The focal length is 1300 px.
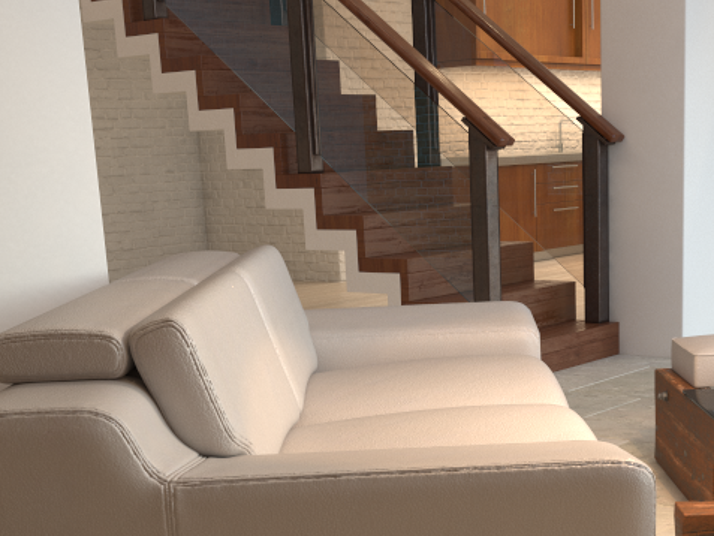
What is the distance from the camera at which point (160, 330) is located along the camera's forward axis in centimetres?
231

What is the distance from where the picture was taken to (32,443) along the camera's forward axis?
2.06m

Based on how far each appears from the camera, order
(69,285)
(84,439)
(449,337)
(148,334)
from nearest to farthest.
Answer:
(84,439), (148,334), (69,285), (449,337)

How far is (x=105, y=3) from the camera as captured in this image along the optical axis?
715 cm

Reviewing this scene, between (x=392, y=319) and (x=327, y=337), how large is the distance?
246 millimetres

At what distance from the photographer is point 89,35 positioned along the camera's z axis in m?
10.8

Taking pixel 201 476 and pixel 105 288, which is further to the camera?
pixel 105 288

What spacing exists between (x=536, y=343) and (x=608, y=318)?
2.54m

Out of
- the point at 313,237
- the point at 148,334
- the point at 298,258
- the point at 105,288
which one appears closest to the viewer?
the point at 148,334

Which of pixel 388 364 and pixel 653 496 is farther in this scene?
pixel 388 364

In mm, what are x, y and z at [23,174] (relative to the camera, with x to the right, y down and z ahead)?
(-844, -224, 3497)

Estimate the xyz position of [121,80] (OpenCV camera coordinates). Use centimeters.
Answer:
(-186, -145, 1107)

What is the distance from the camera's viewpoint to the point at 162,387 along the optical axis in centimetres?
230

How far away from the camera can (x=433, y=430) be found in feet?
9.06

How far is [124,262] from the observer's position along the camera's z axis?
1107 cm

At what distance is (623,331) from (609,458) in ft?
14.5

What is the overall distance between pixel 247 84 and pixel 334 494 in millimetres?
4721

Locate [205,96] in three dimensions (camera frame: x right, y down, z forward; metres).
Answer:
(-0.73, -0.81, 6.72)

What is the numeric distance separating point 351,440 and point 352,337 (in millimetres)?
1233

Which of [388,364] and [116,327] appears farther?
[388,364]

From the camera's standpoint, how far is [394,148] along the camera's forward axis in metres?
6.01

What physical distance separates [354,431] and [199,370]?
0.63m

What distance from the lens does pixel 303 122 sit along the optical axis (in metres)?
6.32
